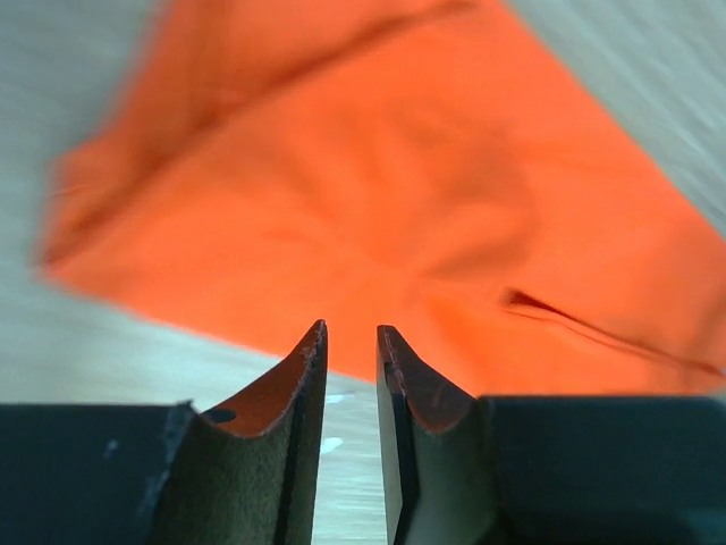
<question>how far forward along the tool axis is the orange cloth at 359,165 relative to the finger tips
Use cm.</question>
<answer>10.1 centimeters along the approach axis.</answer>
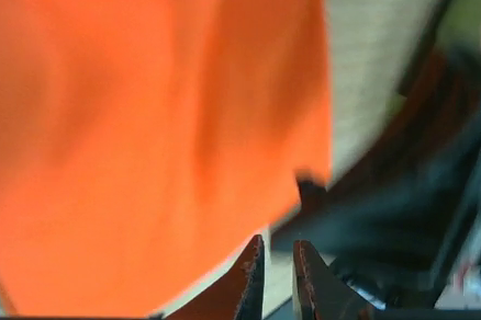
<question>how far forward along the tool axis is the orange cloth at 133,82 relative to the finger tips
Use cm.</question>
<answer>6.6 centimeters along the approach axis.</answer>
